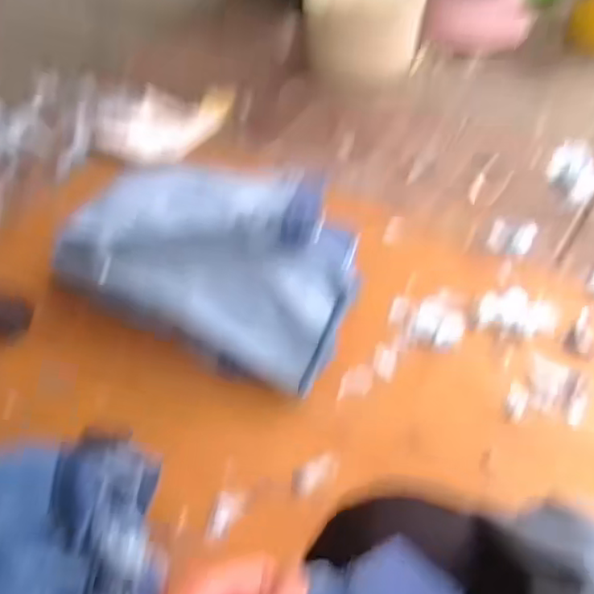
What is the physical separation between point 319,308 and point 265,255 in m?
0.11

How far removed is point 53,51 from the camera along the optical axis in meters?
2.00

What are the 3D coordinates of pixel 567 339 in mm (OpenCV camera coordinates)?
(414, 65, 957)

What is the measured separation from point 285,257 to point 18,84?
1353 mm

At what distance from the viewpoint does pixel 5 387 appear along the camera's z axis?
1.02 m

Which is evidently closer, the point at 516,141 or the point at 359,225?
the point at 359,225

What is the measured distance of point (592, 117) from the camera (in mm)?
1409

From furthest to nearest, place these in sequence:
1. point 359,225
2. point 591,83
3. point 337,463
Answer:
point 591,83 → point 359,225 → point 337,463

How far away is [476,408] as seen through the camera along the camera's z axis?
879mm

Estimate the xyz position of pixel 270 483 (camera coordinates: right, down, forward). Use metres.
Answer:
(-0.035, 0.249, 0.836)

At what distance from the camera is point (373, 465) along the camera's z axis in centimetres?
84.0

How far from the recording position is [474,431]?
853 mm

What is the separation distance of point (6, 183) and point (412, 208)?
0.95 metres

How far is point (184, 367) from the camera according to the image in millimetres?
1002

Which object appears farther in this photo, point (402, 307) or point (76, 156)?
point (76, 156)

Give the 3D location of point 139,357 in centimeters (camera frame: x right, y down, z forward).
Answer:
(-25.7, 9.9, 102.0)

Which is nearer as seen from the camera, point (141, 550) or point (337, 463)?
point (141, 550)

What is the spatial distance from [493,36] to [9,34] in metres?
1.59

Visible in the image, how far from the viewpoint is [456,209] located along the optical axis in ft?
4.00

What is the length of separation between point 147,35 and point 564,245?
148.8 centimetres

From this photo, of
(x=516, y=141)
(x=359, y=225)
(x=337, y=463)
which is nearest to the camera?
(x=337, y=463)

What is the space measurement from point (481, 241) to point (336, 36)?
706mm

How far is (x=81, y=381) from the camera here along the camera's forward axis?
39.34 inches
